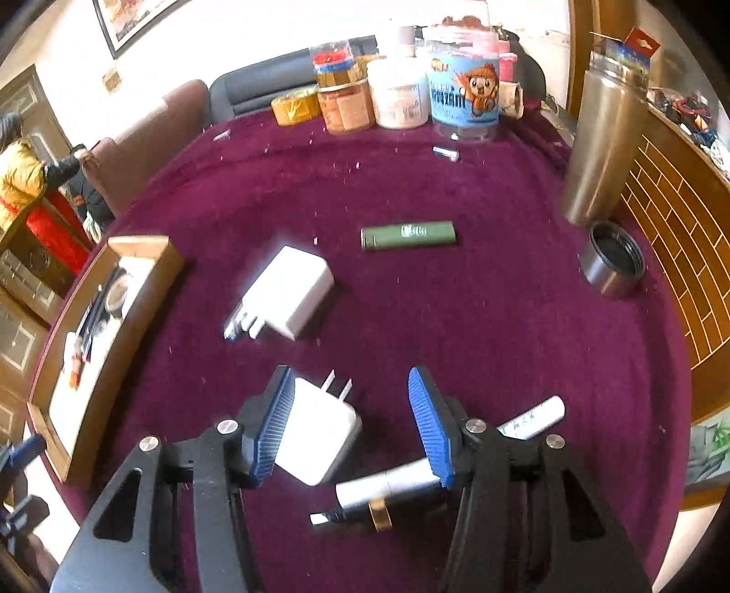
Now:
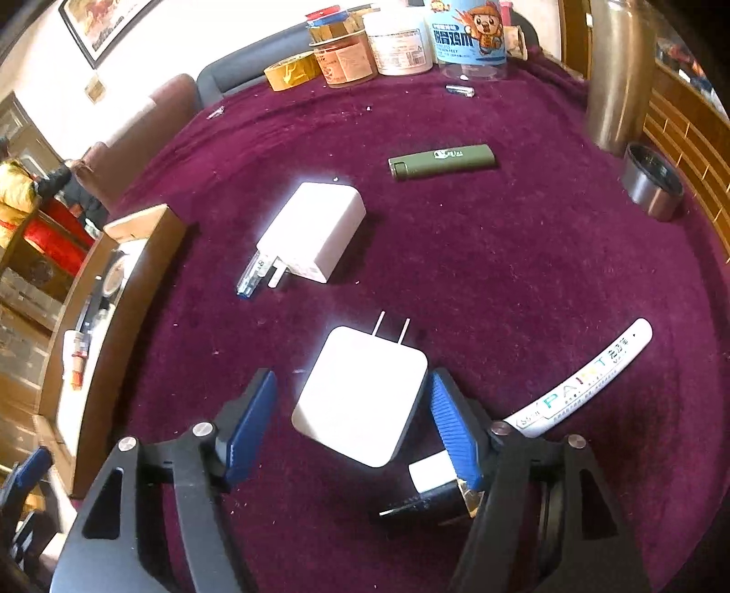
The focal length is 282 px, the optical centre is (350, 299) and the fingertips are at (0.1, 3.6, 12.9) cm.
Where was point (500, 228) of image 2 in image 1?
[447, 306]
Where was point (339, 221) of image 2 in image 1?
[307, 291]
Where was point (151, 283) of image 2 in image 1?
[149, 310]
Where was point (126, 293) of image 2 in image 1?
[129, 316]
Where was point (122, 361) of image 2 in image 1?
[119, 374]
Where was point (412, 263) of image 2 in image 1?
[365, 332]
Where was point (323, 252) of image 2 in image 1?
[294, 316]
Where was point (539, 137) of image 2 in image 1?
[509, 213]
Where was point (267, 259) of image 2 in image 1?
[249, 313]
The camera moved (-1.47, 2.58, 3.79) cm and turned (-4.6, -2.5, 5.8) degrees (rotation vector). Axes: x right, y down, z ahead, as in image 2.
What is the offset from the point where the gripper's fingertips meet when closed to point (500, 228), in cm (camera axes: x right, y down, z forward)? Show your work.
In image 1: (447, 306)
Lens distortion: too large to triangulate
Depth by eye ≈ 14.8 cm
Right of the camera ≈ 9.0 cm
Down from the camera ≈ -4.2 cm
From the fingertips = (right, down, depth) − fingertips = (9.0, -4.2, 14.8) − (0.1, 3.6, 12.9) = (8.9, -7.8, 1.9) cm
If I closed now, would that point be between the fingertips? no
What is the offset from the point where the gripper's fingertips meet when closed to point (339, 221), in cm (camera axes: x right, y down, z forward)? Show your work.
In image 1: (307, 291)
Lens distortion: small
Without the rotation = (307, 291) rotated by (4.6, 2.5, -5.8) degrees = (318, 272)
Parallax in y = 272 − 221 = 51 px
Pixels from centre = 272 − 299 = -27 px
Depth = (focal length × move down − pixels from centre × move ahead) / parallax = (282 × 2.58 − (-27) × 3.79) / 51 = (727.56 − (-102.33)) / 51 = 829.89 / 51 = 16.3 cm
Right of the camera = (x − centre x) × depth / focal length = (339 − 350) × 16.3 / 282 = -0.6 cm
Down from the camera = (y − centre y) × depth / focal length = (221 − 299) × 16.3 / 282 = -4.5 cm
From the fingertips = (right, down, depth) − fingertips = (-0.6, -4.5, 16.3) − (0.1, 3.6, 12.9) = (-0.7, -8.1, 3.4) cm
If I closed now, would that point be between the fingertips? no
